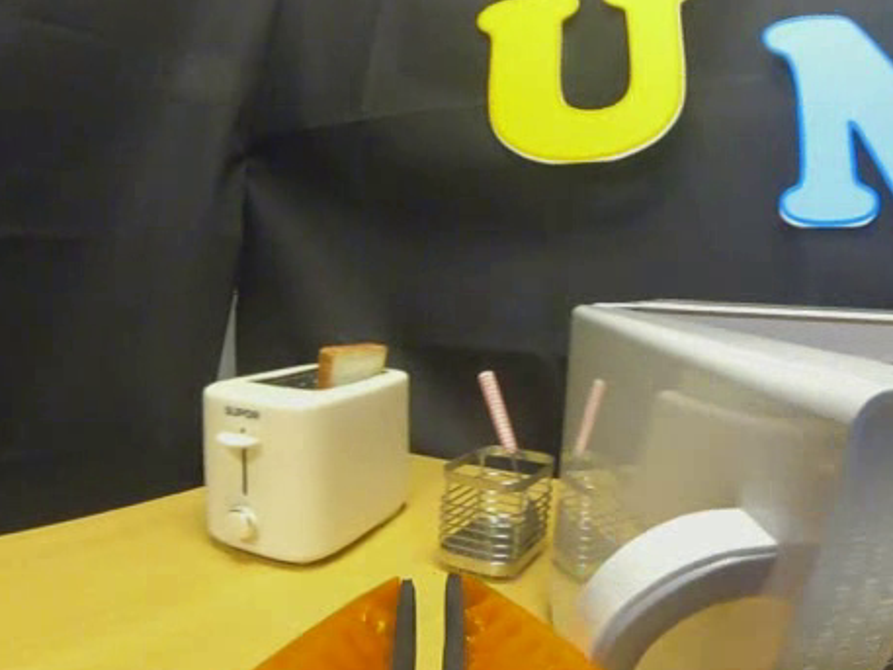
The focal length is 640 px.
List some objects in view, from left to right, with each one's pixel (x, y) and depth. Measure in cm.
white toaster: [297, 469], 49.2 cm
bread slice: [339, 366], 56.3 cm

